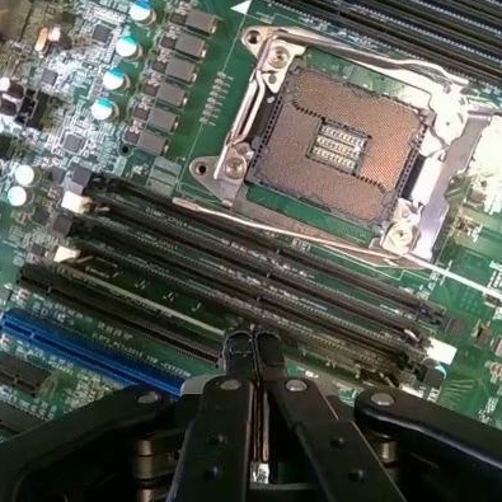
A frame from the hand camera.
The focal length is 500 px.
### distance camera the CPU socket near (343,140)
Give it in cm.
20

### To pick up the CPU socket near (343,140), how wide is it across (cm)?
6

